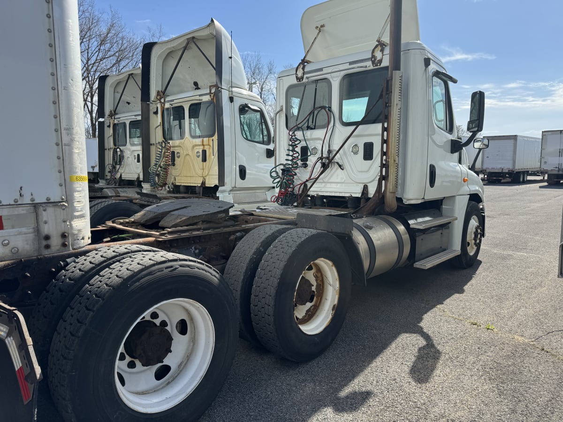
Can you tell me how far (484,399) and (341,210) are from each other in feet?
9.02

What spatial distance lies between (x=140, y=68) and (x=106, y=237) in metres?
5.23

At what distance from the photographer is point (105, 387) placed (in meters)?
2.11

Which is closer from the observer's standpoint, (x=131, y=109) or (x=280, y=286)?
(x=280, y=286)

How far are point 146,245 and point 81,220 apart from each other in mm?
871

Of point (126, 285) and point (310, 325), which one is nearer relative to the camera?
point (126, 285)

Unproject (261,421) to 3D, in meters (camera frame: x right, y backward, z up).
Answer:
(-0.13, -2.62, -1.38)

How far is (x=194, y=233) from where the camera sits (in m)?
3.46

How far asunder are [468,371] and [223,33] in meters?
5.83

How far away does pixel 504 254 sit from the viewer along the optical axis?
7.49m

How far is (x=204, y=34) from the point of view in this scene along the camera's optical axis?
6.76 m

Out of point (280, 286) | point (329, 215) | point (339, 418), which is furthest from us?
point (329, 215)

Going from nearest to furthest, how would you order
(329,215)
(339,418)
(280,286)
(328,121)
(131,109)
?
(339,418), (280,286), (329,215), (328,121), (131,109)

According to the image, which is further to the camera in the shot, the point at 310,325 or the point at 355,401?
the point at 310,325

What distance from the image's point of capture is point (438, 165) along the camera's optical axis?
5.45 metres

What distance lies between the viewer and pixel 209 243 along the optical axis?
12.1 feet

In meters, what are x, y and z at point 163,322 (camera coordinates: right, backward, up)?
(-0.75, -2.56, -0.72)

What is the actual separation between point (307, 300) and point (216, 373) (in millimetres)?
1136

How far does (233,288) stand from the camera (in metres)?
3.30

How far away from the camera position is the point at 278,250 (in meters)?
3.32

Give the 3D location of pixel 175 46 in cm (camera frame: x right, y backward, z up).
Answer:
(-195, -731, 302)

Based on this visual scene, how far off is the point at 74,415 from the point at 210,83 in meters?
6.52

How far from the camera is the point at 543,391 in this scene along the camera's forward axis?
2.98 meters
